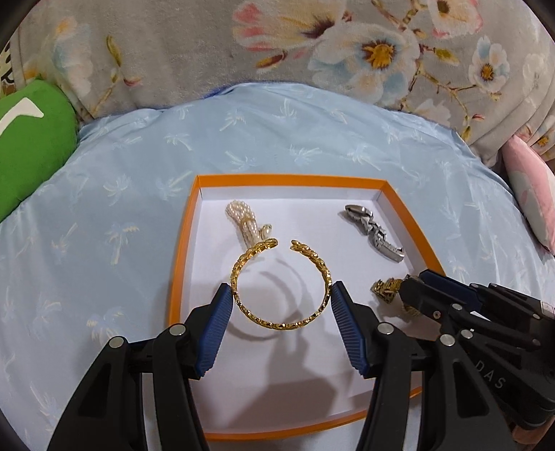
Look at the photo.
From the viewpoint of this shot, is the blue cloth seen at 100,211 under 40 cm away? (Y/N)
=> Y
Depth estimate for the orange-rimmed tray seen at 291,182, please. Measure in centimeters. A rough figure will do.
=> 22
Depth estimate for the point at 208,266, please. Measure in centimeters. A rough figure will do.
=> 17
